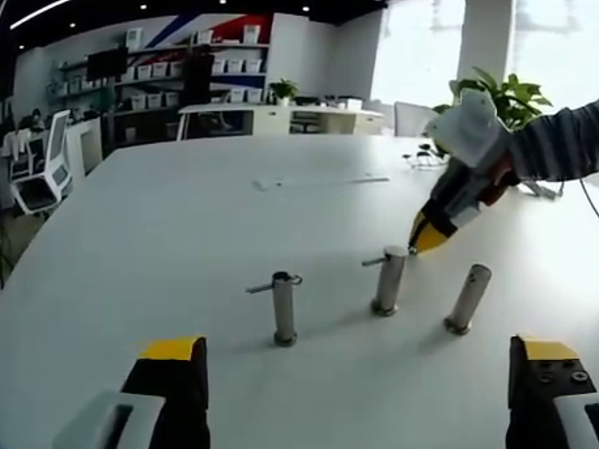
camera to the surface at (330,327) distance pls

22.2 centimeters

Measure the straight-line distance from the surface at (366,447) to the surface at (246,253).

24.1 centimeters

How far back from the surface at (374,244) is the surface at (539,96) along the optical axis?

18.5 centimeters

